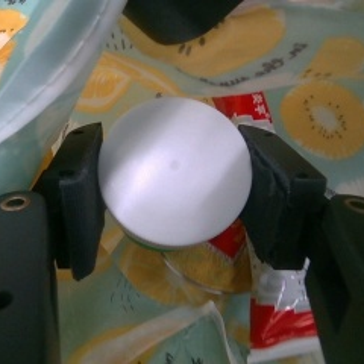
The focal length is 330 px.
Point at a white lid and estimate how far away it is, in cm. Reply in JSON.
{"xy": [173, 172], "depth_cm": 7.9}
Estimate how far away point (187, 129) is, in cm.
8.4
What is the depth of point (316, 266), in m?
0.076
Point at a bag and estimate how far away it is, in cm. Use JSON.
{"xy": [349, 114], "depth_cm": 18.2}
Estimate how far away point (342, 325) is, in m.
0.061
